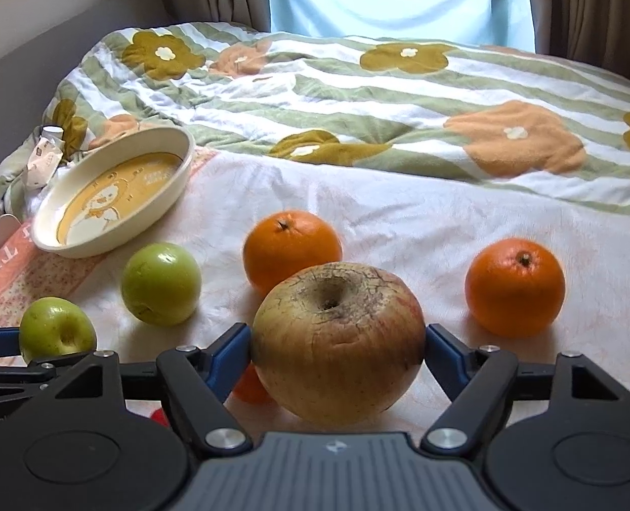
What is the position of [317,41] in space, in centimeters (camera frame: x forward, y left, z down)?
(107.2, 0.0, -68.6)

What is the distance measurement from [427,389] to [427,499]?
0.148 m

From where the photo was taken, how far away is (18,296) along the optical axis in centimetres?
29.1

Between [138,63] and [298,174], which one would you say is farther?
[138,63]

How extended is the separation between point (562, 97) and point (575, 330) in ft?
2.598

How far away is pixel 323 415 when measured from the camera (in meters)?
0.120

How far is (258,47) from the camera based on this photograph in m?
1.180

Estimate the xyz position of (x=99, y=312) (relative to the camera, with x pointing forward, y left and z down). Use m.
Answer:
(0.259, 0.169, 0.046)

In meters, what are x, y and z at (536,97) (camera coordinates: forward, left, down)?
(0.703, -0.507, -0.361)

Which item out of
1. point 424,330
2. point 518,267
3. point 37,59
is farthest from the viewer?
point 37,59

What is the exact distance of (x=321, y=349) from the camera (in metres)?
0.114

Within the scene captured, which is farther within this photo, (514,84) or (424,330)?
(514,84)

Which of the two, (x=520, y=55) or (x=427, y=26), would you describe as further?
(x=427, y=26)

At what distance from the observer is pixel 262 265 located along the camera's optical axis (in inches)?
8.55

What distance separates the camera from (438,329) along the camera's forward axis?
125 mm

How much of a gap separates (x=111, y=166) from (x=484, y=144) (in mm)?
596

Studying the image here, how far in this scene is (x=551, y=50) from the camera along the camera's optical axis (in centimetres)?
99.0

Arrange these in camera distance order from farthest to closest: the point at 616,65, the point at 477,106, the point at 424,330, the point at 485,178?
the point at 616,65
the point at 477,106
the point at 485,178
the point at 424,330

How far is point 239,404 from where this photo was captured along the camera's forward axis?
0.636 ft

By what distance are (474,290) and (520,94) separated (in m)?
0.758

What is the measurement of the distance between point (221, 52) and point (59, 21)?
2.472ft

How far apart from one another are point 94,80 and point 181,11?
0.669 m

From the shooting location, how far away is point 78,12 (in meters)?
1.111
